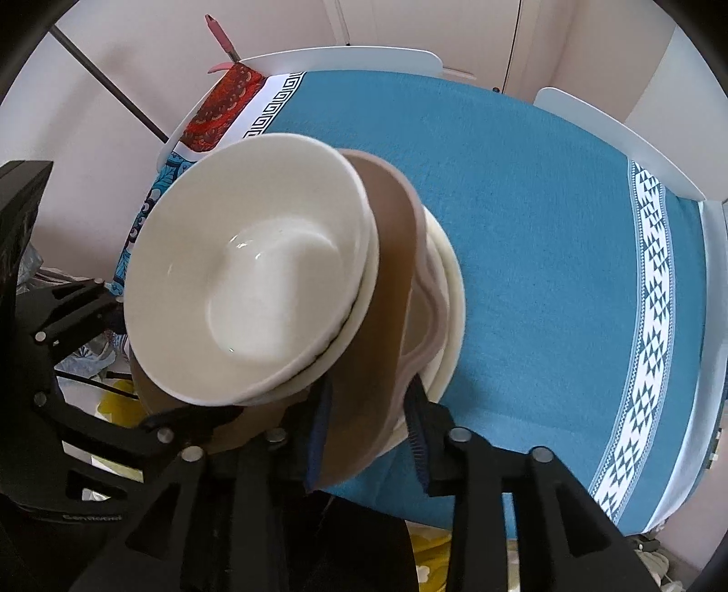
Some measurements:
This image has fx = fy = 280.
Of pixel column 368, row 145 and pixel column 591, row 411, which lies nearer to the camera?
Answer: pixel column 591, row 411
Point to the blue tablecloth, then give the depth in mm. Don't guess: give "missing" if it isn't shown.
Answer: column 546, row 228, 166 millimetres
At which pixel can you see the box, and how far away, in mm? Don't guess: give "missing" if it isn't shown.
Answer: missing
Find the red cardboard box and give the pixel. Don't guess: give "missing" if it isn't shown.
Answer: missing
